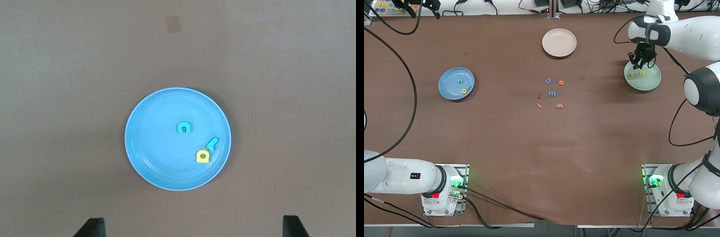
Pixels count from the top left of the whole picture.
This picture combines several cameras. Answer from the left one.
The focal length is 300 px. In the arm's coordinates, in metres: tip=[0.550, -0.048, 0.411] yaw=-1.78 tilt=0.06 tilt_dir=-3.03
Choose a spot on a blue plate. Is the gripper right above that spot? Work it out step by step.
Blue plate: at (158, 153)
Going straight down, the gripper lands at: (205, 111)
Offset right in the picture ≈ -0.092 m
Offset up in the picture ≈ -0.080 m
Picture right, in the arm's axes = (cos(yaw), sin(yaw)) = (cos(-1.78), sin(-1.78)) = (-0.208, -0.978)
Picture up, in the arm's axes = (-sin(yaw), cos(yaw)) = (0.978, -0.208)
Move = offset right * picture right + offset up * picture up = -0.092 * (-0.208, -0.978) + (-0.080) * (0.978, -0.208) = (-0.059, 0.107) m
Goal = tip + move = (0.550, -0.048) + (-0.059, 0.107) = (0.491, 0.059) m
Length of the move = sqrt((-0.059)^2 + 0.107^2) = 0.122 m
Lined up (within 0.02 m)? 0.122 >= 0.02, so no
